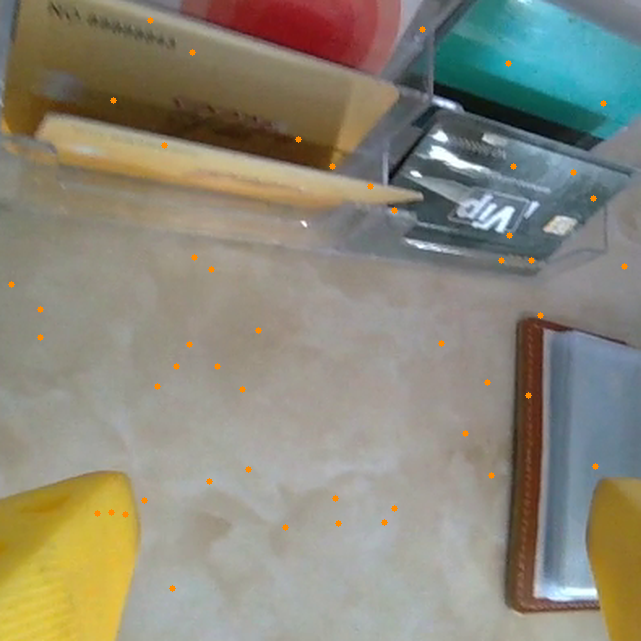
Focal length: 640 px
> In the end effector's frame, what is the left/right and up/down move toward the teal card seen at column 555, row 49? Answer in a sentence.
0.054 meters to the right and 0.050 meters up should do it.
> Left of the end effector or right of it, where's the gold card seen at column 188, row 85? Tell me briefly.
Left.
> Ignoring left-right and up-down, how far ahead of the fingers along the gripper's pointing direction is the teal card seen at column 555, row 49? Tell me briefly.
Around 0.119 meters to go.
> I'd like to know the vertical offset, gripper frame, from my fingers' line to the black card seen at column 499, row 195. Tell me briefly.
Looks like 0.005 meters up.
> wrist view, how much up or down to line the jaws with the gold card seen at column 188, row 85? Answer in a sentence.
Go 0.047 meters up.
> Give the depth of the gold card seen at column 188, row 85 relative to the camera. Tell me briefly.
About 0.146 meters from the camera.
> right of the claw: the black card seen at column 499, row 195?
Yes.
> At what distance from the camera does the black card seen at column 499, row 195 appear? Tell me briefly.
Close to 0.204 meters.
